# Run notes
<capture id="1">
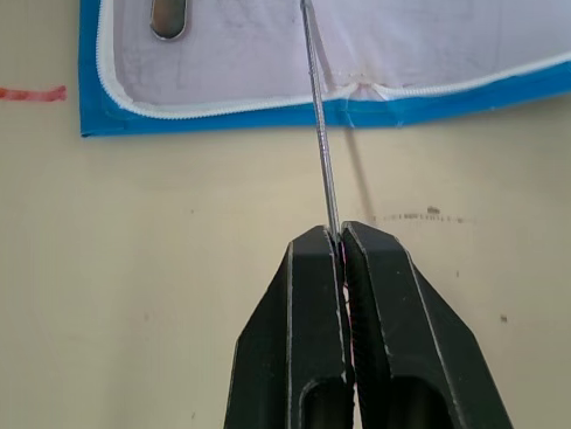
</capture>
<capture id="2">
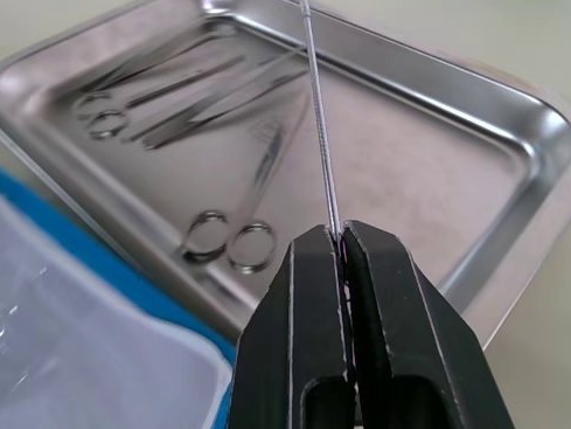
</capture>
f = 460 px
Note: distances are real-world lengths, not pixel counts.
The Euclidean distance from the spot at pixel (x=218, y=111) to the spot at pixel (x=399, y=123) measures 0.108 m.
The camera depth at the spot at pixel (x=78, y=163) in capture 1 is 0.143 m.
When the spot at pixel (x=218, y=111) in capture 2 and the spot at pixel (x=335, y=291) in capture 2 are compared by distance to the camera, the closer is the spot at pixel (x=335, y=291) in capture 2.
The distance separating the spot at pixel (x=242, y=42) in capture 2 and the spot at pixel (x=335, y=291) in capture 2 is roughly 0.298 m.
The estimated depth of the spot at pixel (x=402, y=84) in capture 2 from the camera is 0.282 m.
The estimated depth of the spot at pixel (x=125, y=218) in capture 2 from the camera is 0.211 m.
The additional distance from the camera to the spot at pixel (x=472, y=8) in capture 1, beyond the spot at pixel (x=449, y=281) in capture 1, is 0.023 m.
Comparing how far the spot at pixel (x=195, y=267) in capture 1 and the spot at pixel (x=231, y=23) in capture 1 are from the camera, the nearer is the spot at pixel (x=195, y=267) in capture 1.
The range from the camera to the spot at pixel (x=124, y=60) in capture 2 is 0.313 m.
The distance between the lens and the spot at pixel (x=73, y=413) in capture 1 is 0.122 m.
